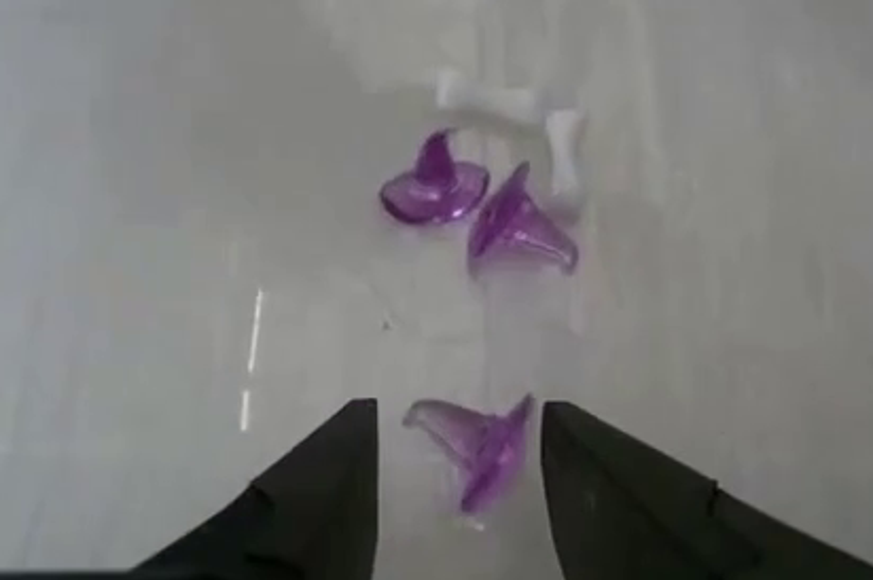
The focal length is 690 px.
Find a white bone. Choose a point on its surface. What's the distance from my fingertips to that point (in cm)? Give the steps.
Where the fingertips would meet: pixel (463, 431), depth: about 11.0 cm
White bone: pixel (513, 104), depth: about 16.2 cm
Ahead = object depth - fingertip depth = 16.2 - 11.0 = 5.2 cm
Right of the fingertips: about 1.7 cm
Down from the fingertips: about -6.8 cm
Straight-line distance = sqrt(ahead^2 + right^2 + down^2) = sqrt(5.2^2 + 1.7^2 + (-6.8)^2) = 8.7 cm
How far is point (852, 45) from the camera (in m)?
0.170
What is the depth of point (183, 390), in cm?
13.6
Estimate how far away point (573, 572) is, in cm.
9.2
